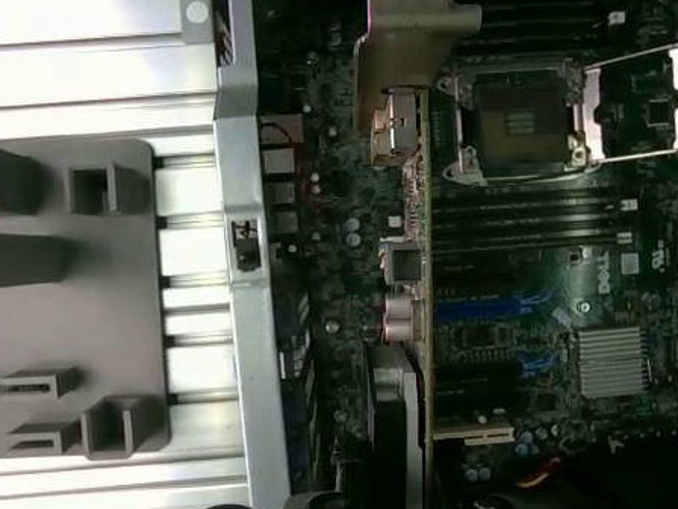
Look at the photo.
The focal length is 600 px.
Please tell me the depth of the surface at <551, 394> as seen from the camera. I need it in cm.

roughly 38.2 cm

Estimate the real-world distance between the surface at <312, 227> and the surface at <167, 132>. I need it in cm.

roughly 11.8 cm

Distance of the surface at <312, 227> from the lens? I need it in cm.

roughly 38.0 cm

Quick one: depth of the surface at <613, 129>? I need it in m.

roughly 0.378 m

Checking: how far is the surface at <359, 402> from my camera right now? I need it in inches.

roughly 15.1 in

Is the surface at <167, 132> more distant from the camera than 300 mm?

yes

